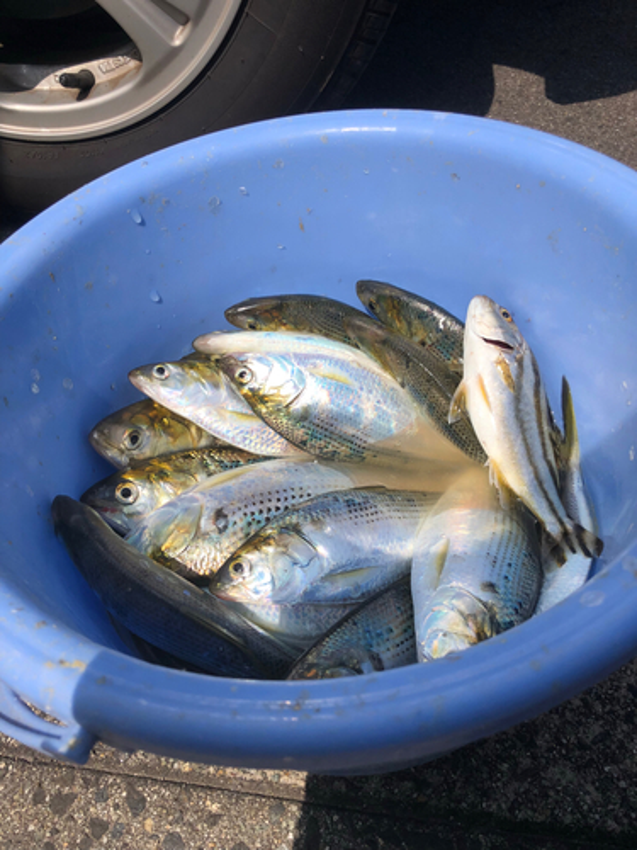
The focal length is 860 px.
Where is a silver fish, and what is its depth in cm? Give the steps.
Position in the image: (515, 422)
Opposite edges: (471, 303), (563, 548)
Span in pixels = sqrt((563 - 471)^2 + (548 - 303)^2) = 262 px
Actual span ≈ 18.0 cm
Depth = focal length * actual span / span in pixels = 860 * 18.0 / 262 = 59.1 cm
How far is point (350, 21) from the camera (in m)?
0.717
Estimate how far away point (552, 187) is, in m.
0.614
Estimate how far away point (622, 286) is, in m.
0.589
